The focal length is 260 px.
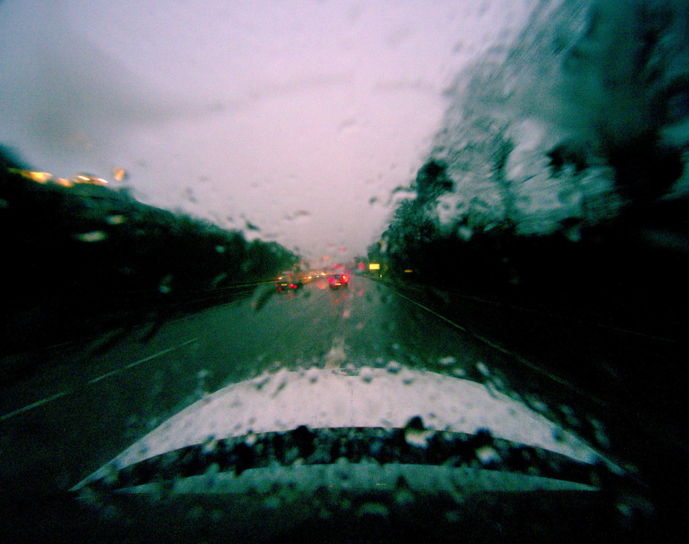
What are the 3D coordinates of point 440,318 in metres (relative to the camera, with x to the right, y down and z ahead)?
(3.04, 1.58, 8.59)

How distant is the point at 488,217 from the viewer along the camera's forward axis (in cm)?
1559

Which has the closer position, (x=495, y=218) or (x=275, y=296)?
(x=495, y=218)

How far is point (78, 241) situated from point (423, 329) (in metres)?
37.5

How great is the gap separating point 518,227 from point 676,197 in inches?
252

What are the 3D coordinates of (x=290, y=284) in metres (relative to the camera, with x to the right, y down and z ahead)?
(-4.66, 1.11, 20.36)

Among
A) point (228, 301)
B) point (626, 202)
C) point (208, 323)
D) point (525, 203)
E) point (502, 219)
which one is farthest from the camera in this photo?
point (228, 301)

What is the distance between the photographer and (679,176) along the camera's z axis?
13433 mm

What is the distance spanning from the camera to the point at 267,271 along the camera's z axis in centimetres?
2011

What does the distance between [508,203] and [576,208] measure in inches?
202

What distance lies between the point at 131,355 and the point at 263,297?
48.1ft

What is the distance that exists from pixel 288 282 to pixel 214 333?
1326 cm

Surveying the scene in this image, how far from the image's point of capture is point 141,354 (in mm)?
5289

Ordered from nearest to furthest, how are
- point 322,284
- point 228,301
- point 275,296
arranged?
point 228,301 → point 275,296 → point 322,284

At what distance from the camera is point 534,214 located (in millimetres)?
12924

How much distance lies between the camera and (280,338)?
20.8 feet

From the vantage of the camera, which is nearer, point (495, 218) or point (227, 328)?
point (227, 328)

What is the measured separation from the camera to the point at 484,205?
19.3 m

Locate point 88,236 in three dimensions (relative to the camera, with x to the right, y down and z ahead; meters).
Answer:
(-28.15, -3.69, 27.87)

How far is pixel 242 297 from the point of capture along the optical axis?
1917cm

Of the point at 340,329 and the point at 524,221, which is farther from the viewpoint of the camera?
the point at 524,221

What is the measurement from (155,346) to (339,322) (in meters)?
4.53

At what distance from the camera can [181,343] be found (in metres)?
6.04
